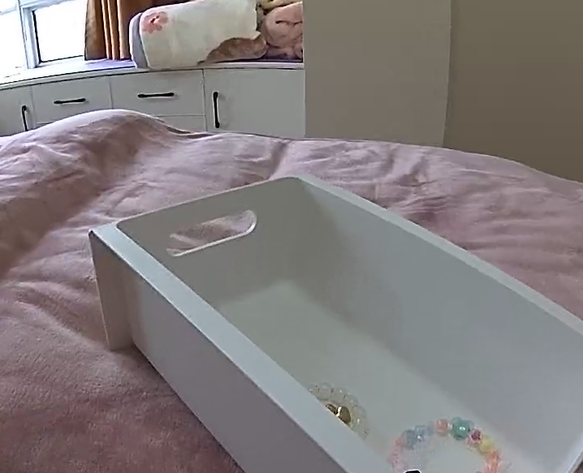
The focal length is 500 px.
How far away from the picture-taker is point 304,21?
1.247 m

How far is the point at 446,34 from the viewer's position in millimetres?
1200

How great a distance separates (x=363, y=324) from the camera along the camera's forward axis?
1.263 ft

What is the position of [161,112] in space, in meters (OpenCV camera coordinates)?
(-0.451, -0.464, 1.739)

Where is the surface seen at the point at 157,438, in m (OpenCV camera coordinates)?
(-0.078, 0.119, 0.271)

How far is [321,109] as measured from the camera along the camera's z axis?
1.343m

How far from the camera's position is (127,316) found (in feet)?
1.105

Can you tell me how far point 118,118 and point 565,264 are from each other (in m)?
0.678

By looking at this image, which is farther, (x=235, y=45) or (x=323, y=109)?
(x=235, y=45)

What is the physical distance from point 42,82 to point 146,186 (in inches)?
59.19

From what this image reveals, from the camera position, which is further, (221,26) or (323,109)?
(221,26)

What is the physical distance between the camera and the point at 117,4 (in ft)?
6.349

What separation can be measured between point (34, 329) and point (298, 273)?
22.5cm

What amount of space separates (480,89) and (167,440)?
4.214ft

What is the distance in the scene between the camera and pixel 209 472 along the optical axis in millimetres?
253

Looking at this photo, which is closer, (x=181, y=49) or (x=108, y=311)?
(x=108, y=311)

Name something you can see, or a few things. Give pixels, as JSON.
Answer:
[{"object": "pastel flower-bead bracelet", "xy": [445, 462]}]

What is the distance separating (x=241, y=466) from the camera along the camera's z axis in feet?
0.840
